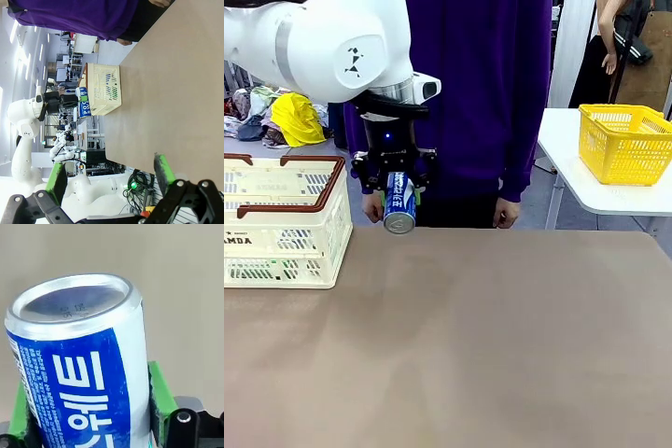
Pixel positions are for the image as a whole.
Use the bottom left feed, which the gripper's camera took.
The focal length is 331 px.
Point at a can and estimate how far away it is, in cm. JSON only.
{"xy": [85, 392], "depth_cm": 10.7}
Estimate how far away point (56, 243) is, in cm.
36.4
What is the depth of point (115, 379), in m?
0.11
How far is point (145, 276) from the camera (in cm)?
37.9
